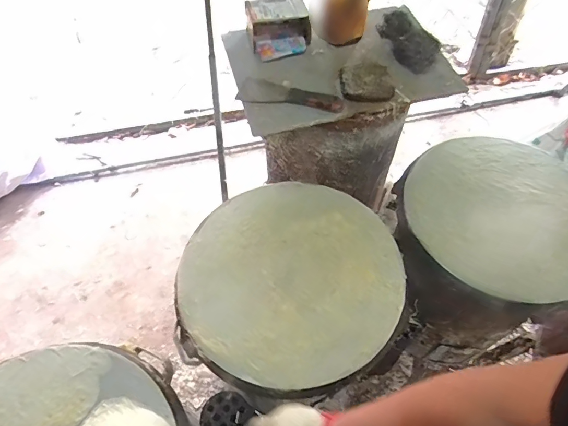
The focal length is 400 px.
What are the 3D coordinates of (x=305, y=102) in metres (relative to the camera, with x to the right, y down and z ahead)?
(0.046, -0.233, 0.836)

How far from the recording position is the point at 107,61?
7.008ft

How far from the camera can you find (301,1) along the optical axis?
90.4cm

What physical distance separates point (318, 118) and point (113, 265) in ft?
3.744

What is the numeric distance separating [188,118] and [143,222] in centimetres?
71.2

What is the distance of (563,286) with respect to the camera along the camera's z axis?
0.686 m

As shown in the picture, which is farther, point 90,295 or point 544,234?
point 90,295

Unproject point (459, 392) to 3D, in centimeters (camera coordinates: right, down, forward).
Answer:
(18.7, 19.2, 41.1)

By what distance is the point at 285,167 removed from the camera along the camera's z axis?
1.056 meters

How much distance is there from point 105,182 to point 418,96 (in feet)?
4.909

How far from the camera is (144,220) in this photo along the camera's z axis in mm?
1713

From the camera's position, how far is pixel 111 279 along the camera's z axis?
1.619 m

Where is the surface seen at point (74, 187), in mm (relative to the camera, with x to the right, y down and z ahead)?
(-945, -114, 1849)

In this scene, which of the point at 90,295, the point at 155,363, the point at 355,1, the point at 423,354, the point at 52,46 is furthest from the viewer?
the point at 52,46

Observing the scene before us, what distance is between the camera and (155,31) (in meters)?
2.047

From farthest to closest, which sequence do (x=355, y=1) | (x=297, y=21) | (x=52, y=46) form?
(x=52, y=46) > (x=297, y=21) > (x=355, y=1)

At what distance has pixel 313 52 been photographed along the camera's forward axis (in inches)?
36.78

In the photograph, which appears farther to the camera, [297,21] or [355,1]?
[297,21]

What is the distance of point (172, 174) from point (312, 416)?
152.3 cm

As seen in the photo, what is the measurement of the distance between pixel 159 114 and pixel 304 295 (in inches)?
76.05

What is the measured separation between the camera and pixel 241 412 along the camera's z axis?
802 mm

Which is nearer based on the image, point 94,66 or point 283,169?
point 283,169

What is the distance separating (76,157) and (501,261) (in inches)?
74.13
